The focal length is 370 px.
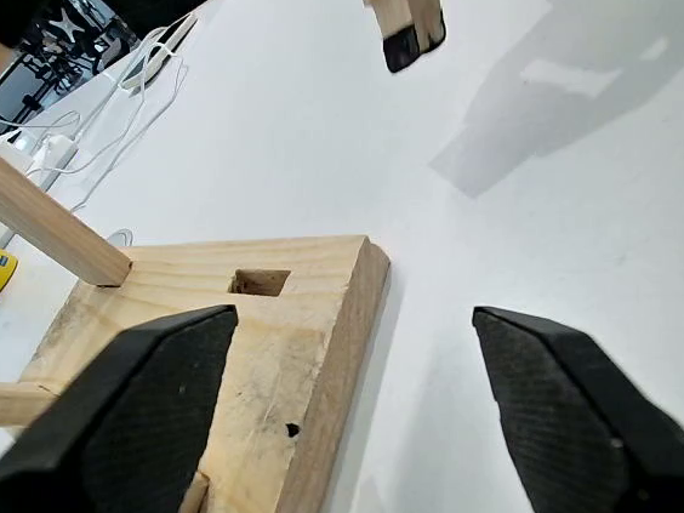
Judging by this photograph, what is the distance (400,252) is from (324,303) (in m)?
0.046

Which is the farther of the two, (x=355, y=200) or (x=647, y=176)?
(x=355, y=200)

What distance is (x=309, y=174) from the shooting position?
0.762 ft

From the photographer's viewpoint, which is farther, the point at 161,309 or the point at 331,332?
the point at 161,309

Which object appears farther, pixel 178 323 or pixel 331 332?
pixel 331 332

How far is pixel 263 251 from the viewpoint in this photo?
178 millimetres

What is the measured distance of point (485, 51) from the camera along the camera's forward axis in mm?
208

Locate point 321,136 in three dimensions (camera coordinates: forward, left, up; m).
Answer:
(0.248, 0.013, 0.077)

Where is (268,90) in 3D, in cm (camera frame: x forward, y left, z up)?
(33.3, 6.3, 14.2)

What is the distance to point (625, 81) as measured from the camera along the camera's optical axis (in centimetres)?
15.1

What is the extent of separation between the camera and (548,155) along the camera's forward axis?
0.152 metres

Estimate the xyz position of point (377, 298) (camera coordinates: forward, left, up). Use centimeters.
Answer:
(15.4, -1.5, -1.8)

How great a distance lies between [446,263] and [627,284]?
59 millimetres

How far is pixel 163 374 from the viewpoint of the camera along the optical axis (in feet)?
0.213

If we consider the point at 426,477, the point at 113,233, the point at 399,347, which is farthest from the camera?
the point at 113,233

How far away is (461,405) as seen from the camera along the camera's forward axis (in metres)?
0.115

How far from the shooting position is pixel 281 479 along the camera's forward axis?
10.9 cm

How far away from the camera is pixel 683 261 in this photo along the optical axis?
0.105 metres

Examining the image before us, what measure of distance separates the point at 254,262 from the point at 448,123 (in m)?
0.120

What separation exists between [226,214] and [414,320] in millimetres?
169

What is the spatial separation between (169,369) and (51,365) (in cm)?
21.0

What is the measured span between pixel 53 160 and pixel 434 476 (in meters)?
0.728

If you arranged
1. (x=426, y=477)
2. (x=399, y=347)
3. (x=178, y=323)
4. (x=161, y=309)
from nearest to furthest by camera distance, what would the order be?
(x=178, y=323) → (x=426, y=477) → (x=399, y=347) → (x=161, y=309)
